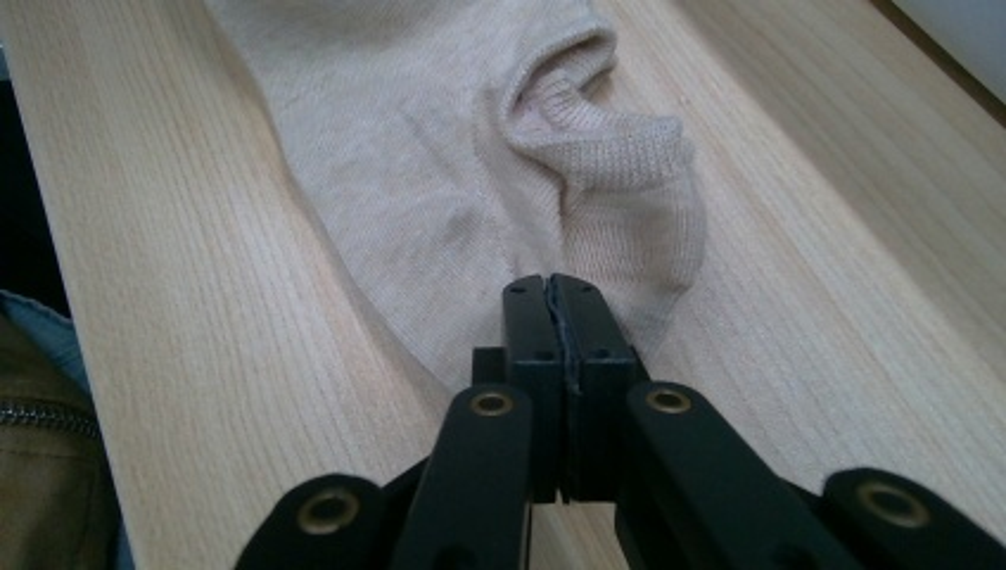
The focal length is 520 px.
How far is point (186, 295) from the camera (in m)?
0.124
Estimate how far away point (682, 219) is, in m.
0.102
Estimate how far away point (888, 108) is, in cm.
12.9
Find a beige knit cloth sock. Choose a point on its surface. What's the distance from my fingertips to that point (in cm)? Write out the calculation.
Where the fingertips would meet: pixel (542, 314), depth: about 11.2 cm
Beige knit cloth sock: pixel (480, 184), depth: about 11.3 cm
Forward = object depth - fingertip depth = 11.3 - 11.2 = 0.1 cm
Right of the fingertips: about -1.4 cm
Down from the fingertips: about -2.8 cm
Distance = sqrt(forward^2 + right^2 + down^2) = sqrt(0.1^2 + (-1.4)^2 + (-2.8)^2) = 3.1 cm
